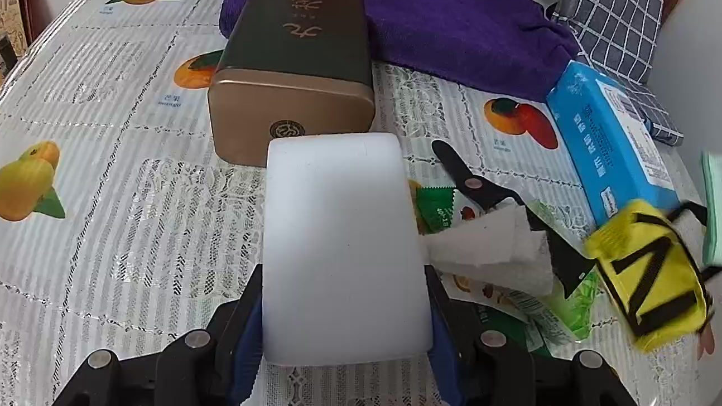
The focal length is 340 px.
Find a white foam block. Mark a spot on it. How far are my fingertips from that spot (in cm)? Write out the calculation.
Where the fingertips would meet: pixel (343, 276), depth ≈ 13.1 cm
White foam block: pixel (345, 288), depth ≈ 9.5 cm
Forward = object depth - fingertip depth = 9.5 - 13.1 = -3.6 cm
Right of the fingertips ≈ 0.0 cm
Down from the fingertips ≈ -0.6 cm
Straight-line distance = √(forward² + right² + down²) = √((-3.6)² + 0.0² + (-0.6)²) = 3.6 cm
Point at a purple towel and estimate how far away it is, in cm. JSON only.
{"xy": [441, 21], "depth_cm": 32.8}
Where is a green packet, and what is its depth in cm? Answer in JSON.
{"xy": [565, 320], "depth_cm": 14.1}
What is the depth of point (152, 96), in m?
0.205
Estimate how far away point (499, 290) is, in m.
0.158
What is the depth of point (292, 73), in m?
0.150
